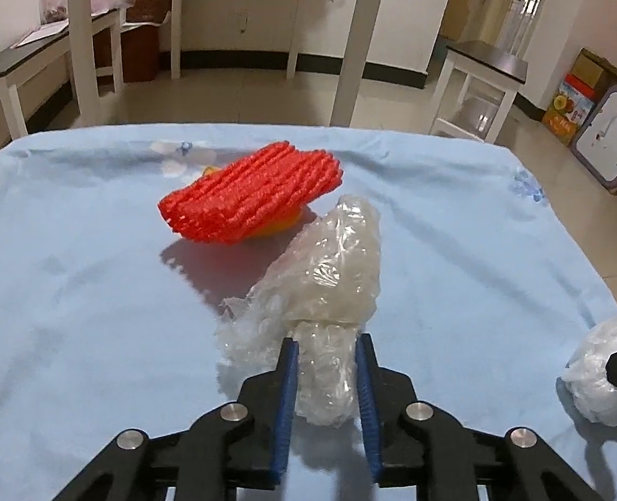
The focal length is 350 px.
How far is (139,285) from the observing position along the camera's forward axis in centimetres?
16.9

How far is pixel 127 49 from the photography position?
4.301 feet

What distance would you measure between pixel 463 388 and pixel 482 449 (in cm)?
9.3

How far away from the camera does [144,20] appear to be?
1255 mm

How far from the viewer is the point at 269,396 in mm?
88

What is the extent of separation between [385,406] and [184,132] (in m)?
0.236

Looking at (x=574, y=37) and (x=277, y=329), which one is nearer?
(x=277, y=329)

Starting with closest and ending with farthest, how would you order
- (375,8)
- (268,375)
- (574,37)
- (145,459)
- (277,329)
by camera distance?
(145,459), (268,375), (277,329), (375,8), (574,37)

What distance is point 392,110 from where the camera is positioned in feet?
5.160

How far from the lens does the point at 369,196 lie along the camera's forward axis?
23.9 centimetres

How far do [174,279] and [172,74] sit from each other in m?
1.722

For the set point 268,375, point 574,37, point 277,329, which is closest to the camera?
point 268,375

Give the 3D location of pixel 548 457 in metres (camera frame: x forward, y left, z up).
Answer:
(0.053, -0.054, -0.047)

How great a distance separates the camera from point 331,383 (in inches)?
4.59

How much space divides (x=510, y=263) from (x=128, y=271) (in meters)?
0.244

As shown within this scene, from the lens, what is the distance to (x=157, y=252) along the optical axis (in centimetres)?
18.5

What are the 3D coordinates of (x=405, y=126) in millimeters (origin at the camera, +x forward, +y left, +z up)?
(1477, -443, 577)

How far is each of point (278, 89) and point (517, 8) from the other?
2561 mm

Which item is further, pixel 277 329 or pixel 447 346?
pixel 447 346

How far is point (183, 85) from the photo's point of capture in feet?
4.783

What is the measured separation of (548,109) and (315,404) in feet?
9.351

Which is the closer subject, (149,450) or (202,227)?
(149,450)

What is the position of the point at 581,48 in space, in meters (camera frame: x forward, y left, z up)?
(1.578, -1.957, 1.505)
